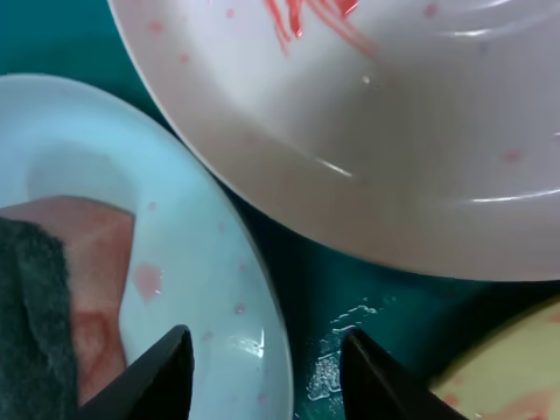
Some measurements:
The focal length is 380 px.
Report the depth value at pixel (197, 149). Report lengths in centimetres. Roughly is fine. About 10 centimetres.
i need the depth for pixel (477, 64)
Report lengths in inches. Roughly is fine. About 4 inches.
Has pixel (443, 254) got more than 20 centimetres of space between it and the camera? No.
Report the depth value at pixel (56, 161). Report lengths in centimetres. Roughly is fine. About 15 centimetres.
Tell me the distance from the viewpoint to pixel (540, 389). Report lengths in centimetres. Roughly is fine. About 11 centimetres.
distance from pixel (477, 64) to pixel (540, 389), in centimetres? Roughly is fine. About 9 centimetres.
